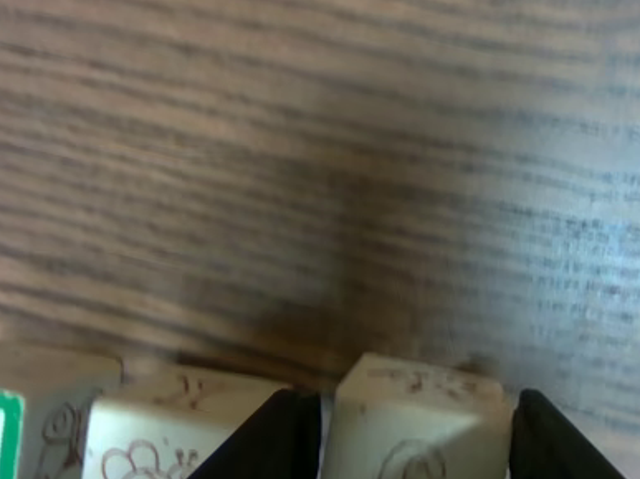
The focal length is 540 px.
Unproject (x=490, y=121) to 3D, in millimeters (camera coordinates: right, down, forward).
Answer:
(38, -26, 114)

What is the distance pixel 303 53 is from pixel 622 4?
0.234ft

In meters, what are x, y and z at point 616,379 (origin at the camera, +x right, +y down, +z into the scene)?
(0.063, 0.030, 0.107)

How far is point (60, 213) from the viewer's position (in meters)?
0.141

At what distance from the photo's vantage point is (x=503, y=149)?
0.113 meters

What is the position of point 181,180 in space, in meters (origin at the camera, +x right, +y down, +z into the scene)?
(-0.032, -0.014, 0.133)

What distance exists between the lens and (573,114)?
10.9cm

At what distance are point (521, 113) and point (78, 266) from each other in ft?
0.364

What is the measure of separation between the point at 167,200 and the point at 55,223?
3.0 centimetres

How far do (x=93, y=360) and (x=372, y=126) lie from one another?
0.085 meters

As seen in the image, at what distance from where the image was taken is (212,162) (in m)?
0.131

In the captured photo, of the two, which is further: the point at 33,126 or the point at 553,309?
the point at 33,126

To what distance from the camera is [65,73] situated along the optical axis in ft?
0.462

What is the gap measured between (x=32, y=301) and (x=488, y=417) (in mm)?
114

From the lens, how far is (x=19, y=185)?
0.144 m

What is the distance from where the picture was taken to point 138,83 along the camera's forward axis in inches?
5.34

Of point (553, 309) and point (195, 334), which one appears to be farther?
point (195, 334)

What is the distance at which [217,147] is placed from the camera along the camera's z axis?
130 millimetres

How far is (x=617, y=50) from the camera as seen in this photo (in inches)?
4.21

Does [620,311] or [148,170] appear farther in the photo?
[148,170]

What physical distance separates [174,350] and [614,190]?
106 mm
